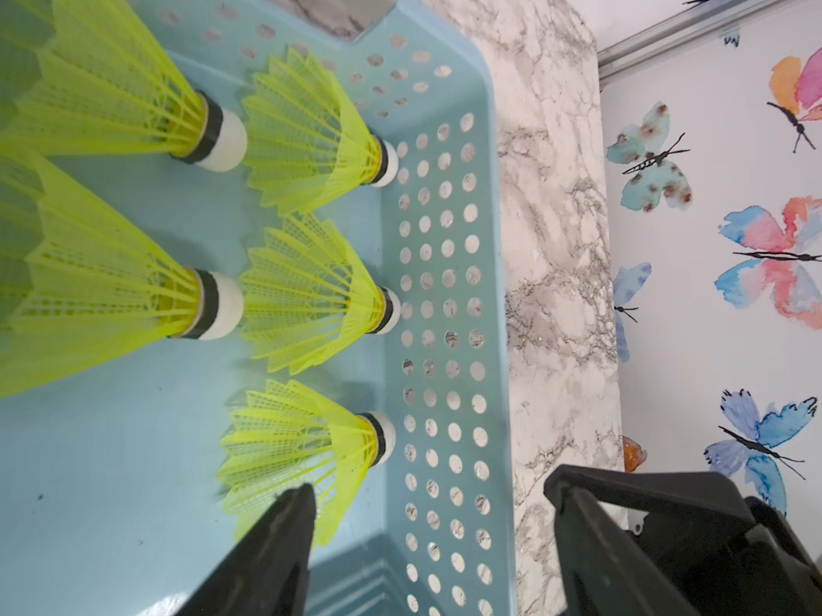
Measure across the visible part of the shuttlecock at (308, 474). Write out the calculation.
Actual size ≈ 6.3 cm
Opposite edges: (221, 442), (357, 493)
Size in the image = √((357 − 221)² + (493 − 442)²) = 145 px
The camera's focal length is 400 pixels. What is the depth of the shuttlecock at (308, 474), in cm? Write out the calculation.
Distance = focal length × actual size ÷ size in the image = 400 × 6.3 ÷ 145 = 17.4 cm
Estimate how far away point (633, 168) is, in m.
0.602
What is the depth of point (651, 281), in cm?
57.6
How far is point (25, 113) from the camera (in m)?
0.107
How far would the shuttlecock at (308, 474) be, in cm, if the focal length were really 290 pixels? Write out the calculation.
Distance = focal length × actual size ÷ size in the image = 290 × 6.3 ÷ 145 = 12.6 cm
